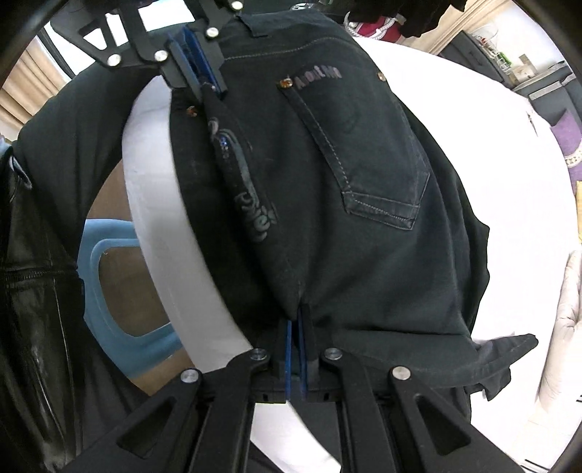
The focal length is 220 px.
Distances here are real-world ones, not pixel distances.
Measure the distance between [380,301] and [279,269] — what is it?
0.267ft

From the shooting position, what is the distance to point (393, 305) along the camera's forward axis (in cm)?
15.0

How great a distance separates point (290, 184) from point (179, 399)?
4.95 inches

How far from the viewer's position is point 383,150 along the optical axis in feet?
0.47

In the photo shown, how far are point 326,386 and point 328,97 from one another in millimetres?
169

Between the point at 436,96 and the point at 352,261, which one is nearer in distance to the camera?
the point at 352,261

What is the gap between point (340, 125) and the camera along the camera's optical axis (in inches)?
5.29

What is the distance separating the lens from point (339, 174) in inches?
5.49

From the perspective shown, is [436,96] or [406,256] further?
[436,96]

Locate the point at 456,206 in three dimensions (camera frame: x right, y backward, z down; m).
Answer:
(0.175, -0.190, -0.048)

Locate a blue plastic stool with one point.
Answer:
(108, 291)

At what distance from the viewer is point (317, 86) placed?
0.430 feet

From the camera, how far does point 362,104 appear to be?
0.454ft

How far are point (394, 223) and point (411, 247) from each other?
1.03 inches

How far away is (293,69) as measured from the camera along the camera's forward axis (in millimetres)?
132

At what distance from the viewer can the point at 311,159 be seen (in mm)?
139

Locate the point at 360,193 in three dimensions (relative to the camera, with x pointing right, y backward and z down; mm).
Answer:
(45, -142, -39)

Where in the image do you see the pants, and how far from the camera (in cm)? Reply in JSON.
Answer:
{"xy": [346, 181], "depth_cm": 14.0}

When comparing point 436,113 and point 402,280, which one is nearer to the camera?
point 402,280
